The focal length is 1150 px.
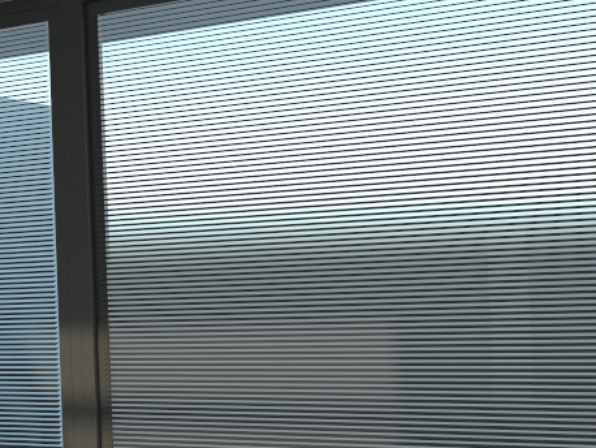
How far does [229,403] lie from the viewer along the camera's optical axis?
3.78 meters

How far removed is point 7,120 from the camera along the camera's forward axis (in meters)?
4.21

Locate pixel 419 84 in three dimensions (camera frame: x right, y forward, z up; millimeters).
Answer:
(370, 3541, 427)

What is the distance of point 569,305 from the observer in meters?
3.31

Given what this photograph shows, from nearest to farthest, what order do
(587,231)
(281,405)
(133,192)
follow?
(587,231)
(281,405)
(133,192)

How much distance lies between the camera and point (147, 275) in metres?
3.95

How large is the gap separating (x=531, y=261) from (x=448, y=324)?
0.32 meters

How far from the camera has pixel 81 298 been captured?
4.03 metres

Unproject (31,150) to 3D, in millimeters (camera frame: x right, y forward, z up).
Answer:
(-967, 4158, 267)

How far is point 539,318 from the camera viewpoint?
334 centimetres

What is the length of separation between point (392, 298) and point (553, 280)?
49 centimetres

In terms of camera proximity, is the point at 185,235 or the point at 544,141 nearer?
the point at 544,141

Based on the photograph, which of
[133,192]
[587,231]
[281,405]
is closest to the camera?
[587,231]

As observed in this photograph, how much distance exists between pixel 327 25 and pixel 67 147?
106 centimetres

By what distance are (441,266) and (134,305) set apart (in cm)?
110

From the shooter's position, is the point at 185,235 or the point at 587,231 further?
the point at 185,235

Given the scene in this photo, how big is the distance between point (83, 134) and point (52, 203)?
0.91ft

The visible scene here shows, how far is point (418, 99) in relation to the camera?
3.54 m

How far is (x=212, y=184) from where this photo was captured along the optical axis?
3844mm

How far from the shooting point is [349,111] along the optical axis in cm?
364

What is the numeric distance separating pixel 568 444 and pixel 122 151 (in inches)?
69.7

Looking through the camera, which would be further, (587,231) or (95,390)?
(95,390)

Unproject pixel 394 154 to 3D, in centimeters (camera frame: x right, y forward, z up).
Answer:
(30, 357, 21)
